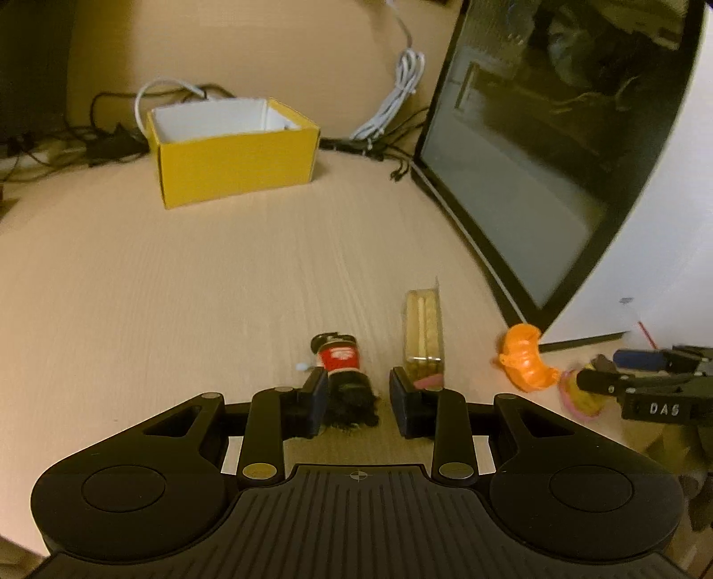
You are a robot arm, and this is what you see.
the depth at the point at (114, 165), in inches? 13.5 in.
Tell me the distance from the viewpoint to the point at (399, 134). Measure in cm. 54.0 cm.
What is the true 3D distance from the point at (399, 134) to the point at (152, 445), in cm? 58.6 cm.
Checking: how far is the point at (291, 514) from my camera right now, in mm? 48 mm.
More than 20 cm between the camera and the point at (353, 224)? Yes.
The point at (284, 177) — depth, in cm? 37.1 cm.
